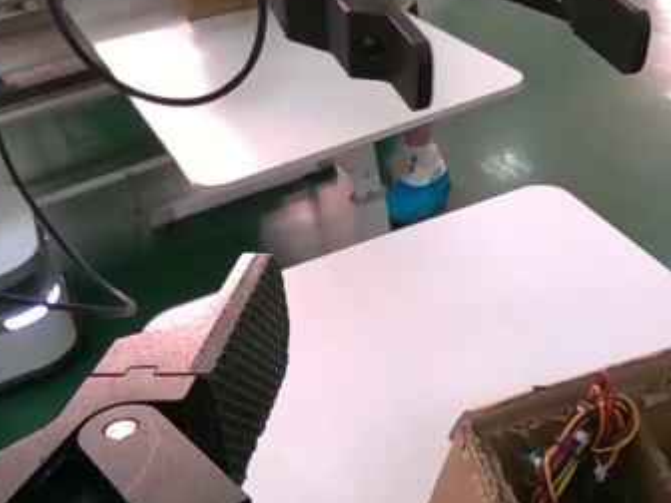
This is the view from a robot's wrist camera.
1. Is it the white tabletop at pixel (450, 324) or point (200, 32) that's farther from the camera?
point (200, 32)
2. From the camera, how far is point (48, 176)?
2.54m
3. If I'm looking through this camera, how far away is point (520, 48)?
2.85m
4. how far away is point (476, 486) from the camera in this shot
0.43m
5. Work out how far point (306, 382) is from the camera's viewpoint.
0.89m
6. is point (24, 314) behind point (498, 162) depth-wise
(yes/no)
no
